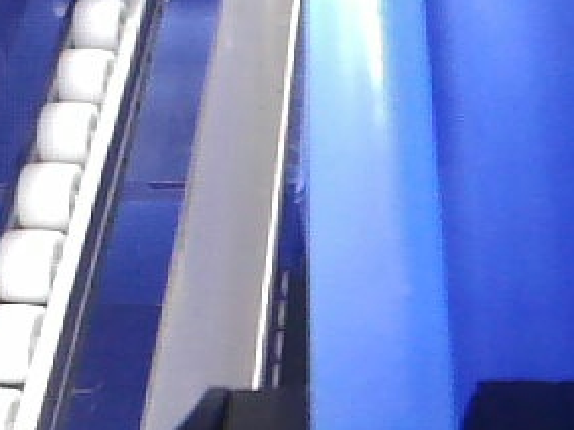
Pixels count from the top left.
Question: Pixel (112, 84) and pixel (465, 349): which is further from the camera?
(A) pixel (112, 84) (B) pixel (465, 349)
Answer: A

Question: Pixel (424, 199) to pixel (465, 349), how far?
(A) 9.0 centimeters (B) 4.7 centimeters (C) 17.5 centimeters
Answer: C

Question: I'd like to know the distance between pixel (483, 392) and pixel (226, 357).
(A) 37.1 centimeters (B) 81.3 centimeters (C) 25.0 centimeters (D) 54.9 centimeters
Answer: C

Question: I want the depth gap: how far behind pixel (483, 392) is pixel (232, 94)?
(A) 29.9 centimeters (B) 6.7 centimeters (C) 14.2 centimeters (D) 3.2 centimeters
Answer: A

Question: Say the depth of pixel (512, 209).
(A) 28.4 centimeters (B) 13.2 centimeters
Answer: A

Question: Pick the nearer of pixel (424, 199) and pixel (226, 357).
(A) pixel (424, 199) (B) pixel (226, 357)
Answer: A

